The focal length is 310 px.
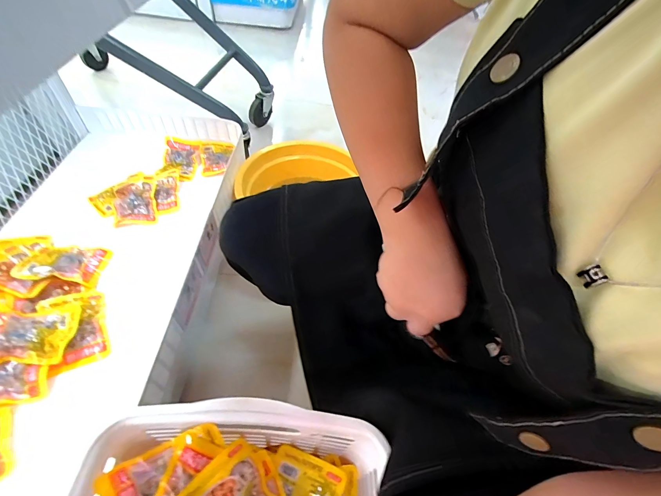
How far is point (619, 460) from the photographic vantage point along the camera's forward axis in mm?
153

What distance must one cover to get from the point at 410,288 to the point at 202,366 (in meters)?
0.465

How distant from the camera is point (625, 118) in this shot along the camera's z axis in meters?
0.123

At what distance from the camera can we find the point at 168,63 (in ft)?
4.055

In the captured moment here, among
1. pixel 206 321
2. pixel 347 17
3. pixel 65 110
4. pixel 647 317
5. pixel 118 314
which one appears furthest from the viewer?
pixel 65 110

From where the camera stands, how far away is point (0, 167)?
1.924 ft

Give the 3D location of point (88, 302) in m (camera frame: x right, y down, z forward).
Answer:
(-0.385, 0.087, 0.498)

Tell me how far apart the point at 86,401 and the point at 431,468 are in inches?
17.73

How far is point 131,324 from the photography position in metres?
0.501

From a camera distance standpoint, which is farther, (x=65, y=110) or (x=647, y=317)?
(x=65, y=110)

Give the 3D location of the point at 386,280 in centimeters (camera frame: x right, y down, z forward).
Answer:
(5.1, 2.9, 28.4)

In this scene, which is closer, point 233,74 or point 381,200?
point 381,200

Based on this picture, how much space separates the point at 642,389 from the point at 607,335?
1.10 inches

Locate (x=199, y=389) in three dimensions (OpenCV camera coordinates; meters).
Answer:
(-0.229, 0.247, 0.545)

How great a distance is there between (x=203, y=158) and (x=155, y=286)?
0.326 metres

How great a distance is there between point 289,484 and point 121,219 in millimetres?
543

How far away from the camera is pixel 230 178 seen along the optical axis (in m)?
0.664

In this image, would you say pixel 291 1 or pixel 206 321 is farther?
pixel 291 1

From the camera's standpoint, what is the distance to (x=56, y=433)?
401mm

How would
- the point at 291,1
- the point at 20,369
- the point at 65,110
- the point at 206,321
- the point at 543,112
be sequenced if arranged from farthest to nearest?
the point at 291,1
the point at 65,110
the point at 206,321
the point at 20,369
the point at 543,112

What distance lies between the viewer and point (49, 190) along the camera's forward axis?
66.9cm

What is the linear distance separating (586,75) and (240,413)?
0.381 m

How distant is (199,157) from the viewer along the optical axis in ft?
2.379
